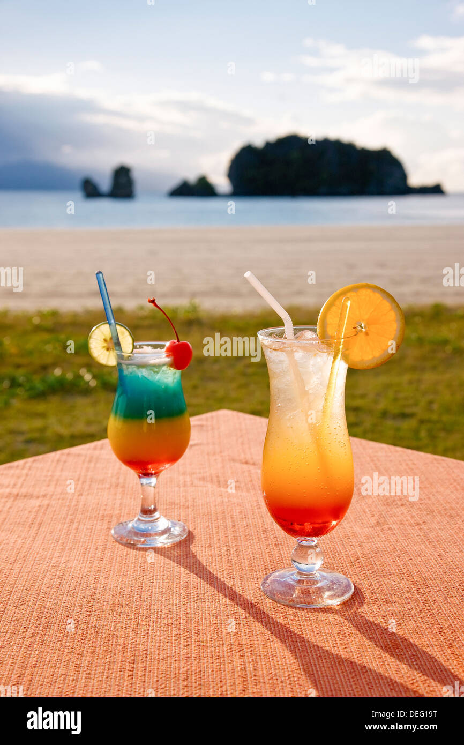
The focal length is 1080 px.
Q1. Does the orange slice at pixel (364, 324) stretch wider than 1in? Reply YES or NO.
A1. YES

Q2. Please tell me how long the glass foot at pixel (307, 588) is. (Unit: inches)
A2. 2.6in

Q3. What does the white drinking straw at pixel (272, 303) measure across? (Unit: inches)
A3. 0.2in

